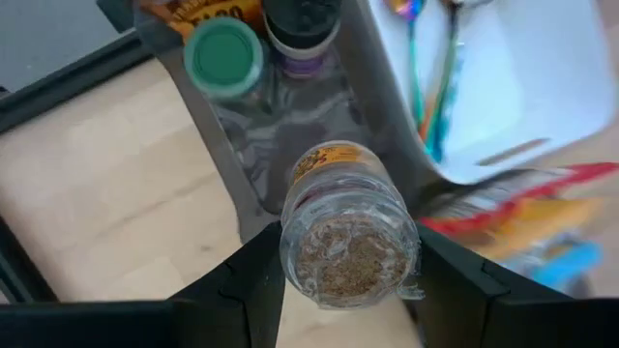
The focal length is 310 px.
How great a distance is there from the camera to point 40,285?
28.9cm

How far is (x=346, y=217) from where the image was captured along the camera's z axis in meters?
0.08

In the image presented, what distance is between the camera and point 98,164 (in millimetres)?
285

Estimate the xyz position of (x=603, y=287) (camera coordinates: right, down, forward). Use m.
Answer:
(0.317, 0.120, 0.338)

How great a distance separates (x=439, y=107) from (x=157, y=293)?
323mm

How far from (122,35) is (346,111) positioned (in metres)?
0.20

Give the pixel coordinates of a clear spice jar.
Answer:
(349, 241)

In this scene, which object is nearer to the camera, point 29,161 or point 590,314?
point 590,314

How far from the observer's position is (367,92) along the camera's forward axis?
0.29 metres

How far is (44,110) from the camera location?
0.27m

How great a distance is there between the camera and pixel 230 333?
5.3 centimetres

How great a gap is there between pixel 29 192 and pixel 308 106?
0.875 ft

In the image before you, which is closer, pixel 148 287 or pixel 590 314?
pixel 590 314

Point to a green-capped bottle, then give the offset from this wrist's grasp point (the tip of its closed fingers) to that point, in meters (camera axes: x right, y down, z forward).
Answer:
(222, 58), offset (-0.061, -0.086, 0.067)

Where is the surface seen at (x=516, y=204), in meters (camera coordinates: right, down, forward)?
(0.133, 0.018, 0.202)

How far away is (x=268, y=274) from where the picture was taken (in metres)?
0.08

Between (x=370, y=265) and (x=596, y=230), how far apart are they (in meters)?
0.38

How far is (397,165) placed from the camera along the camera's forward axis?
0.967ft

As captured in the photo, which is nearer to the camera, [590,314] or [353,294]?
[590,314]
